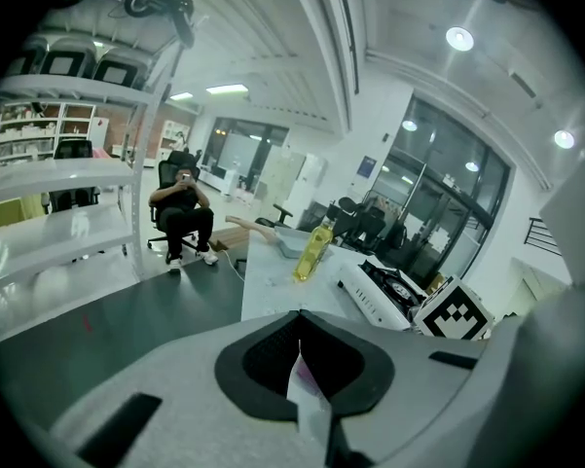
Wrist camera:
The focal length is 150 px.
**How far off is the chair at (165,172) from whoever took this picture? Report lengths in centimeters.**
132.1

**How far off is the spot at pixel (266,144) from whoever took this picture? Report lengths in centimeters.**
394.6

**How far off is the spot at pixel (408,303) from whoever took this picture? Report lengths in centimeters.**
27.5

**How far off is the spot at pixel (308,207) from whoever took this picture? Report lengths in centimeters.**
311.9

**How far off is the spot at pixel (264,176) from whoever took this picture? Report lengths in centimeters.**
336.7

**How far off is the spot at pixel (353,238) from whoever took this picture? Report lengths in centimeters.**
274.9

